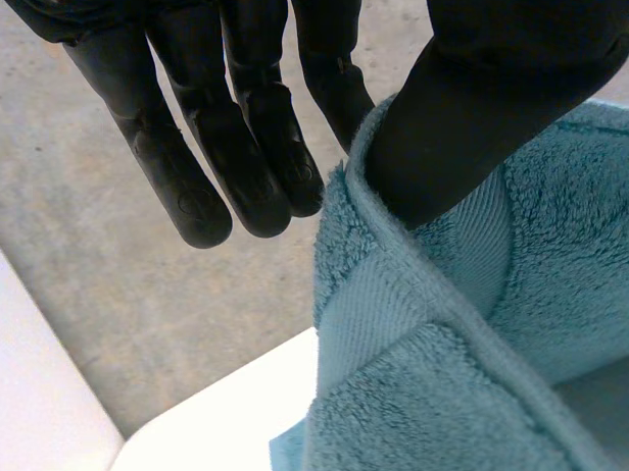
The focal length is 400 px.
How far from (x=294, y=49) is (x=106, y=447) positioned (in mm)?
697

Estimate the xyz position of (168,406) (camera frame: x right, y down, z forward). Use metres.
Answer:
(-0.247, 0.290, 0.670)

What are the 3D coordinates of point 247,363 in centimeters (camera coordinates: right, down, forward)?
(-11.6, 22.2, 68.8)

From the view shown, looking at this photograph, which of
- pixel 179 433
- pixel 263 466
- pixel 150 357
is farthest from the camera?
pixel 150 357

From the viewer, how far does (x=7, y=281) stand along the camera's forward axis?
58.0 cm

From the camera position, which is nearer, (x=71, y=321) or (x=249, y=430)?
(x=249, y=430)

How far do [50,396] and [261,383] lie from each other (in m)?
0.286

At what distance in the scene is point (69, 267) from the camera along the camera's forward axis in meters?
0.634

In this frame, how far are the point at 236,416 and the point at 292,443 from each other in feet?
0.528

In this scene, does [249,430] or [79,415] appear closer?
[249,430]

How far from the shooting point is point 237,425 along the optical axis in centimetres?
49.8

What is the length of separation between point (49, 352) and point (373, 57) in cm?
70.3

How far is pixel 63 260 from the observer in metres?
0.632

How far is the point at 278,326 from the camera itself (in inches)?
27.37

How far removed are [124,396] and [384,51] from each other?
0.740m

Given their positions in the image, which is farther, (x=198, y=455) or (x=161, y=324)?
(x=161, y=324)

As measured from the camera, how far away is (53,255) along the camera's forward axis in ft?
2.065

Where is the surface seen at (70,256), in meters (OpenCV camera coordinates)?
(-0.390, 0.034, 0.634)

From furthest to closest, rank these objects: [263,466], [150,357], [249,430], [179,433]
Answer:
[150,357] > [179,433] > [249,430] > [263,466]

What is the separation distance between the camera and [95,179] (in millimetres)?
635

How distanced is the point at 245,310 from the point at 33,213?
0.369 metres

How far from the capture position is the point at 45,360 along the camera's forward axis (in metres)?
0.565

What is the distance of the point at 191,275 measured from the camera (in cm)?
66.7
